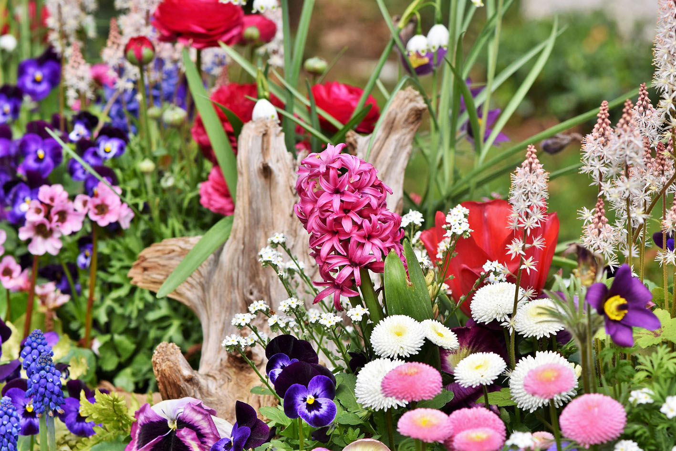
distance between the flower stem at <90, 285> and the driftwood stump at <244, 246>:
13.2 centimeters.
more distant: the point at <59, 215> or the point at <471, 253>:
The point at <59, 215>.
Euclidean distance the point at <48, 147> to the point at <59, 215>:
6.3 centimeters.
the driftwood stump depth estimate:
67.5 centimeters.
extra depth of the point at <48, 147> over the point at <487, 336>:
21.9 centimeters.
